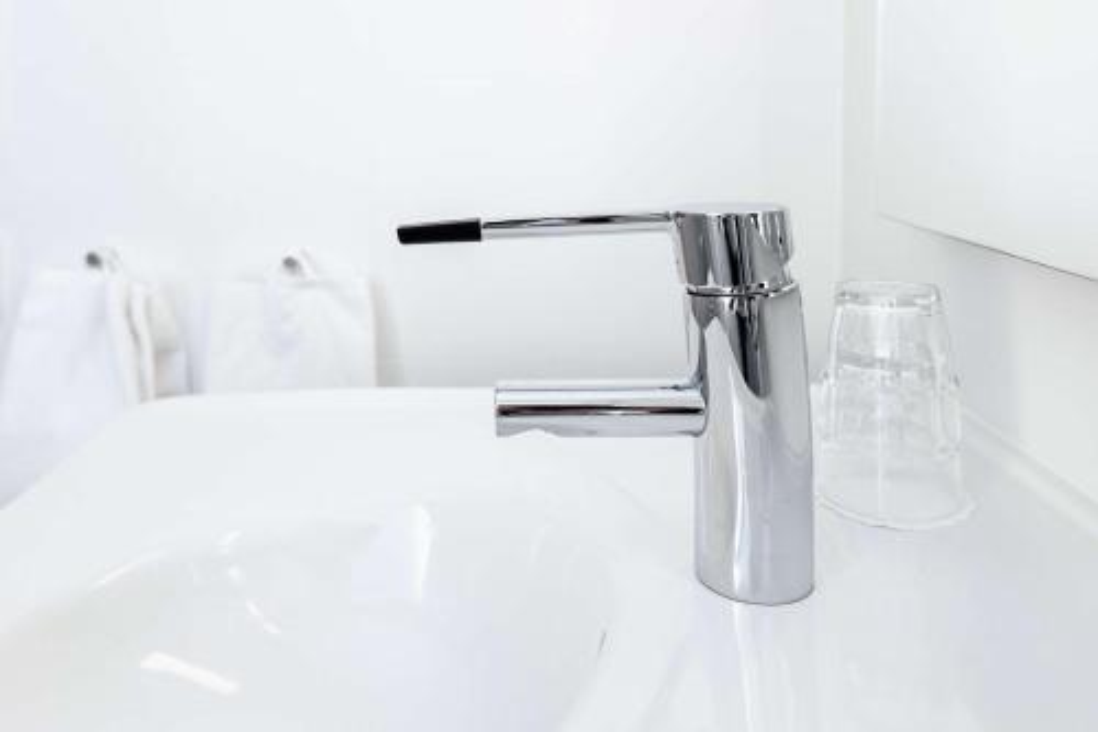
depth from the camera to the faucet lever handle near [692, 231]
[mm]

496 millimeters

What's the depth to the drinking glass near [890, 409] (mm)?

593 millimeters

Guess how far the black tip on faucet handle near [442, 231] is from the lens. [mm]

537 millimeters

